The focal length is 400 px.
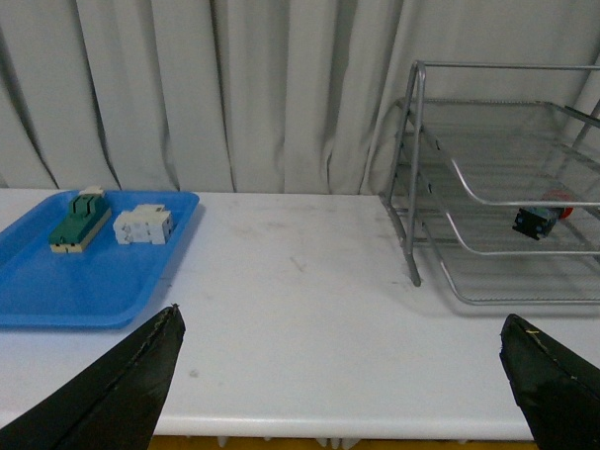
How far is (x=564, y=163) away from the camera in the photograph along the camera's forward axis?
64.5 cm

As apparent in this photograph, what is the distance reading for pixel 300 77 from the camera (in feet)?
2.015

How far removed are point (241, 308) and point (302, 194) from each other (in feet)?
1.080

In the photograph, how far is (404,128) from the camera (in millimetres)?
629

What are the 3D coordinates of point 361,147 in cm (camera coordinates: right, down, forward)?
(10.7, -13.5, 69.2)

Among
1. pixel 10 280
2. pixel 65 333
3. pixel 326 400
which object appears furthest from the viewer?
pixel 10 280

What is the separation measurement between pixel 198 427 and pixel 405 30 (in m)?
0.577

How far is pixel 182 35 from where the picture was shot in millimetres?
584

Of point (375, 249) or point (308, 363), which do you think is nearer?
point (308, 363)

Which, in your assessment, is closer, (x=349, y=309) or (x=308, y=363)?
(x=308, y=363)

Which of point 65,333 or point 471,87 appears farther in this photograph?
point 471,87

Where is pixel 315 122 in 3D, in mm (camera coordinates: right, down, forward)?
(26, -170, 655)

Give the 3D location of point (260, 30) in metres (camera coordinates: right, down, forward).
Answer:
(-0.059, -0.292, 0.591)

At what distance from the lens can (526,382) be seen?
88 millimetres

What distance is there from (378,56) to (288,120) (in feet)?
0.559

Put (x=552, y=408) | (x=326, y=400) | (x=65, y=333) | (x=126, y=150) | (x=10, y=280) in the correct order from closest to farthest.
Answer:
(x=552, y=408)
(x=326, y=400)
(x=65, y=333)
(x=10, y=280)
(x=126, y=150)

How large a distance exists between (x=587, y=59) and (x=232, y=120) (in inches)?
22.26

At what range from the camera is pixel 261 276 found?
0.537 m

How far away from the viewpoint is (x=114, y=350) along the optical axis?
3.13 inches

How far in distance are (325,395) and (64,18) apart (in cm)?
63.2

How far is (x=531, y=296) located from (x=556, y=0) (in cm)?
42.4

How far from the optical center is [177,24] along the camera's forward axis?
575 millimetres

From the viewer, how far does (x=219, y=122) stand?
26.26 inches
